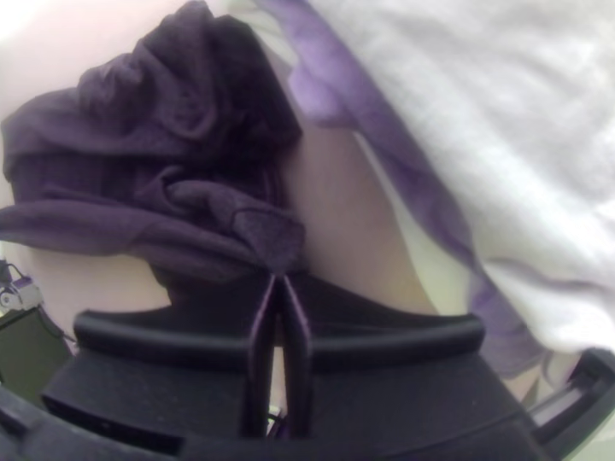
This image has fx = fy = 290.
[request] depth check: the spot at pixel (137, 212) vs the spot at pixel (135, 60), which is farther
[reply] spot at pixel (137, 212)
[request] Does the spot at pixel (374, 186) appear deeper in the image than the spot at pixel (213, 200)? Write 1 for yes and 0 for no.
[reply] 1
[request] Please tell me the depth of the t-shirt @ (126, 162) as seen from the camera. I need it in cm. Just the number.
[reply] 21.8
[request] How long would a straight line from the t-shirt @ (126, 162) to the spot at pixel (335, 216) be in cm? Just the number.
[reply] 18.5
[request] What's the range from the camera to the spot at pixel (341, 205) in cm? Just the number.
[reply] 21.5
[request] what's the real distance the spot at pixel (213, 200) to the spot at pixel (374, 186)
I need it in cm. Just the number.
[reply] 11.1
